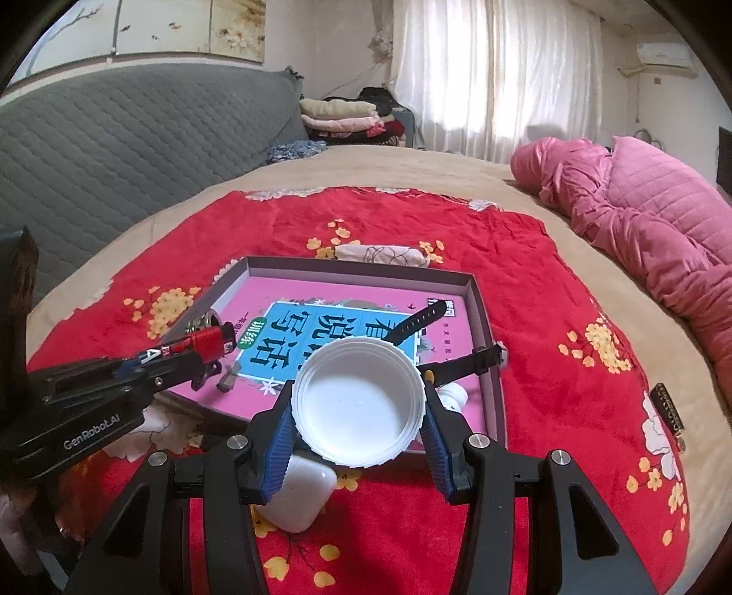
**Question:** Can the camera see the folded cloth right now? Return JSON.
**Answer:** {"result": true}

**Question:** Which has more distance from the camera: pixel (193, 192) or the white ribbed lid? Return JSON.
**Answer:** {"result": "pixel (193, 192)"}

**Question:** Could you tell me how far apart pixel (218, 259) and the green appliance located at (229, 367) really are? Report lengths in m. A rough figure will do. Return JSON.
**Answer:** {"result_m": null}

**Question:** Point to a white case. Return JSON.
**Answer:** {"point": [299, 497]}

